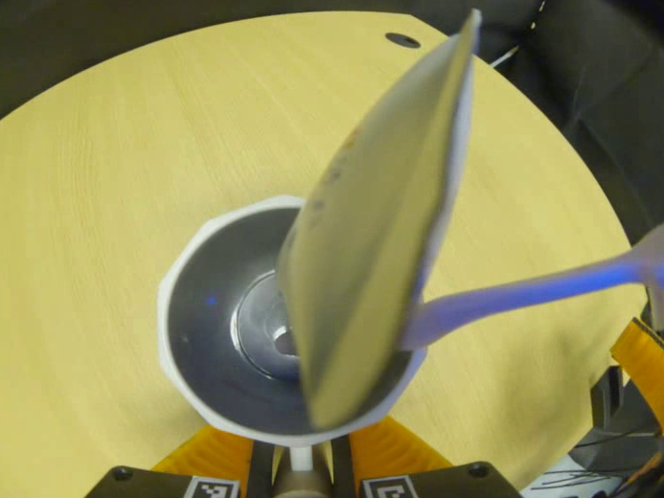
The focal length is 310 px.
1. In terms of distance from the camera, does the point at [343, 88] exceed the point at [229, 475]? Return a boolean.
True
2. For this image, determine the depth of the point at [510, 185].
Roughly 21.7 cm.
3. Distance of the point at [262, 116] from the lens?
Roughly 20.8 cm.
4. distance from camera to the point at [510, 198]?
Roughly 21.4 cm.
5. Camera-to-point at [549, 214] range?
Roughly 21.6 cm.
6. Camera-to-point at [497, 177] range?
Roughly 21.8 cm.
